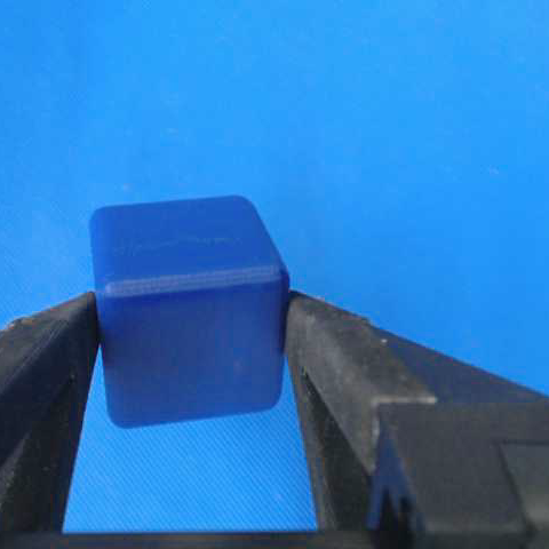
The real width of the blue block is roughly three centimetres.
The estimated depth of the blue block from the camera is thirteen centimetres.
